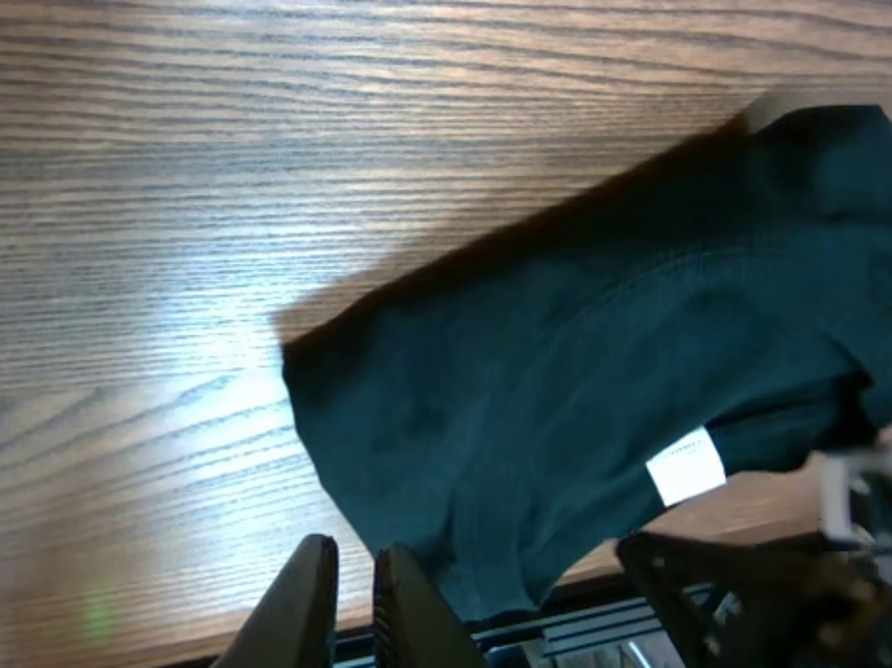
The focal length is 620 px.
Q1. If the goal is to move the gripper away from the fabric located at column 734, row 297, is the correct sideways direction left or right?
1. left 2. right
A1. 1.

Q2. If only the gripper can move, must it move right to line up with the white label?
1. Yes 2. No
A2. 1.

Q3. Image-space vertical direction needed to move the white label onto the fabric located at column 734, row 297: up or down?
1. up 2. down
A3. 1.

